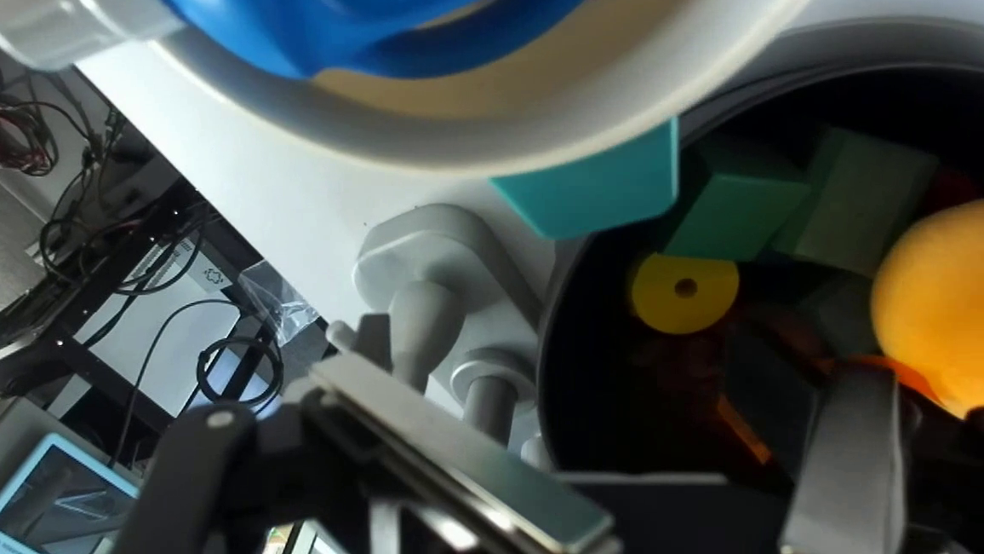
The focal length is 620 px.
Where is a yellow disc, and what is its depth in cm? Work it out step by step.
Position in the image: (683, 291)
Edge pixels: (630, 290), (733, 300)
Apparent size = sqrt((733 - 630)**2 + (300 - 290)**2) = 103 px
Actual size ~ 3.5 cm
Distance from the camera = focal length * actual size / apparent size = 620 * 3.5 / 103 = 21.1 cm
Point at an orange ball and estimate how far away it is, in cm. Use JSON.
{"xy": [929, 279], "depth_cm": 16.6}
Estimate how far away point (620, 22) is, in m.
0.109
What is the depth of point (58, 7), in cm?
8.5
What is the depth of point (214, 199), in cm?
24.8
